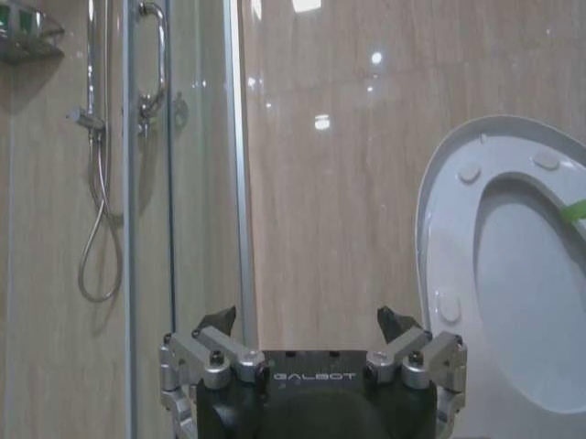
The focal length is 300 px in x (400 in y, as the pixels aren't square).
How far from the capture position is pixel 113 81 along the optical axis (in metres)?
0.996

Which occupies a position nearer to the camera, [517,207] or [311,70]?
[517,207]

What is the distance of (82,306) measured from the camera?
97.2 centimetres

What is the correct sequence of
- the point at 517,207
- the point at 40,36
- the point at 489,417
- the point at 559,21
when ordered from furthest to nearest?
the point at 40,36
the point at 559,21
the point at 517,207
the point at 489,417

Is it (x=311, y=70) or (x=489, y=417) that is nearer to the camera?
(x=489, y=417)

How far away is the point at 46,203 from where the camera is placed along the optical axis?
3.407ft

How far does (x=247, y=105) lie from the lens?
0.991 m

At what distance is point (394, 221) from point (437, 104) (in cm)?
29.7

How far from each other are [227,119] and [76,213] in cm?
58.2

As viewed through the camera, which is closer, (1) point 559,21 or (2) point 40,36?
(1) point 559,21

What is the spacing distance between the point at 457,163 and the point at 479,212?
0.277 feet

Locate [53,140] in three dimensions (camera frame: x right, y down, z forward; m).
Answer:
(-0.864, -0.221, 1.058)

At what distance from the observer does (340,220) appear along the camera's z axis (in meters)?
0.893

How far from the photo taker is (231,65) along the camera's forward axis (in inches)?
38.04

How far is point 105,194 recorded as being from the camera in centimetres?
96.4

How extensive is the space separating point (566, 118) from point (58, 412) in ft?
5.455

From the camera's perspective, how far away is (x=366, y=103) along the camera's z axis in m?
0.918

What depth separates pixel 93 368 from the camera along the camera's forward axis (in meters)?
0.945

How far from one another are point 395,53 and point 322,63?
0.738 ft

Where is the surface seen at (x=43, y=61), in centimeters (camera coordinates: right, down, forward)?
(-93.0, -44.7, 109.5)

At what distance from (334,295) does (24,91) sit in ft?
4.131

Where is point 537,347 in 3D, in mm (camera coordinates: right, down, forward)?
(425, 163, 513)

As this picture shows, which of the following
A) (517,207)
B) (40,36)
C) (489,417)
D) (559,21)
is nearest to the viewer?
(489,417)
